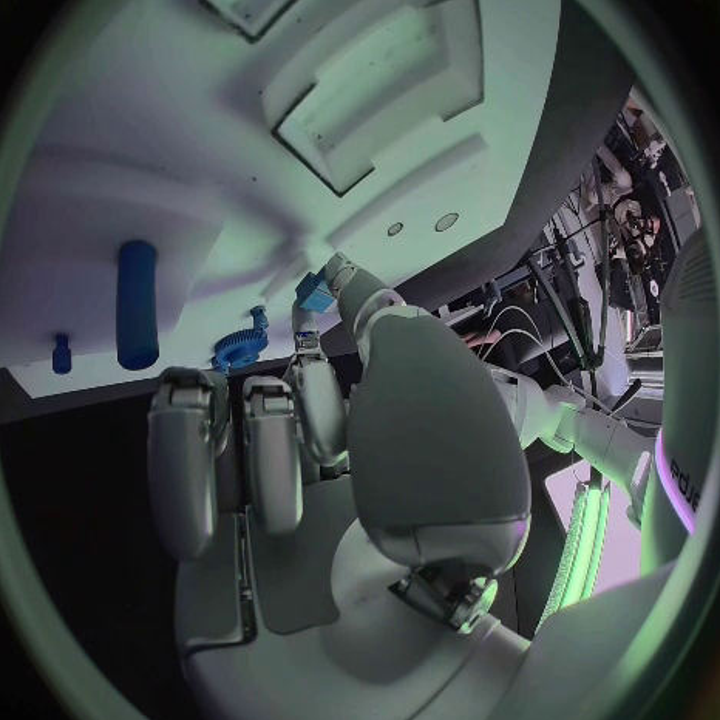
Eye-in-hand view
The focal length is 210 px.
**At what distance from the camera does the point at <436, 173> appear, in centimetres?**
I'd say 9.8 cm.

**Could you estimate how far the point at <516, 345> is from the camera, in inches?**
Maybe 44.5 in.

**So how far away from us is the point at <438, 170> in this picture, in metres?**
The camera is 0.097 m from the point at <438, 170>.

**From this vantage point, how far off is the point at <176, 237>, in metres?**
Close to 0.068 m.

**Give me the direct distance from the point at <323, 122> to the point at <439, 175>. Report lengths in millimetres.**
About 73 mm.

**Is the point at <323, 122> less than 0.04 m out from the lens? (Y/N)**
N.

